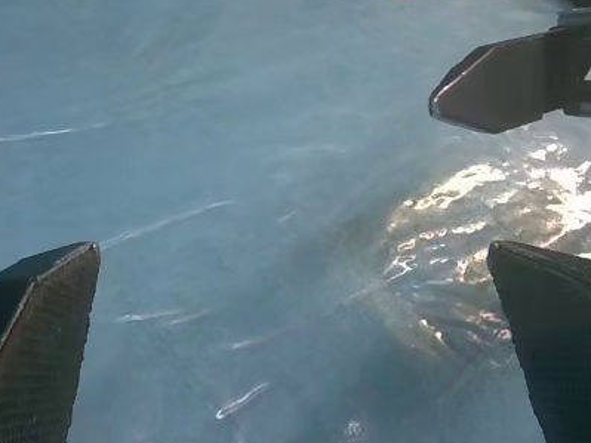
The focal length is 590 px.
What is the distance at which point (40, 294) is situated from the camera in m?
0.07

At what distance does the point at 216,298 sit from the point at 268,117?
4.65 inches

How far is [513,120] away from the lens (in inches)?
8.61

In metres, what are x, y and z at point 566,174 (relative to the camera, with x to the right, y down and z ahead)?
(0.157, -0.028, 0.357)

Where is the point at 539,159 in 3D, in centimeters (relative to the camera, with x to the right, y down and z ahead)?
(14.3, -3.7, 35.8)

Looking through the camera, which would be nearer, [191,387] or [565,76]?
[191,387]

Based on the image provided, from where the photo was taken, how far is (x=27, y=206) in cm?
18.5

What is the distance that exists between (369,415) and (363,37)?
0.28 meters

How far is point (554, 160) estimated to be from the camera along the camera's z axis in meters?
0.36

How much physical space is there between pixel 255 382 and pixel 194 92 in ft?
0.49

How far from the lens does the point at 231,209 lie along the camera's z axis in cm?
22.4

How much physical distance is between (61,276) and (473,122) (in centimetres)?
16.4

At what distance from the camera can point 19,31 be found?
252mm

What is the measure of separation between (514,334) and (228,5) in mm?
307

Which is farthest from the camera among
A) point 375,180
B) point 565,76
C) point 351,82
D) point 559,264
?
point 351,82

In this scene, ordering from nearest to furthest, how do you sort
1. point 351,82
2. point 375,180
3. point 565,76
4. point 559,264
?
point 559,264, point 565,76, point 375,180, point 351,82

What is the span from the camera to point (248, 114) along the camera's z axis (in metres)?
0.28

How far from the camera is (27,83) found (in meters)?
0.23

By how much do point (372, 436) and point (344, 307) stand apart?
0.05 metres

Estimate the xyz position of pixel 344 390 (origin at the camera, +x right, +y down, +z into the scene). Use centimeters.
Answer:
(1.5, 5.4, 18.8)

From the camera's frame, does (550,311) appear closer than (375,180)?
Yes

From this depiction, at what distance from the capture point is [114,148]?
222 mm

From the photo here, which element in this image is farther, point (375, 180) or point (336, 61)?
point (336, 61)
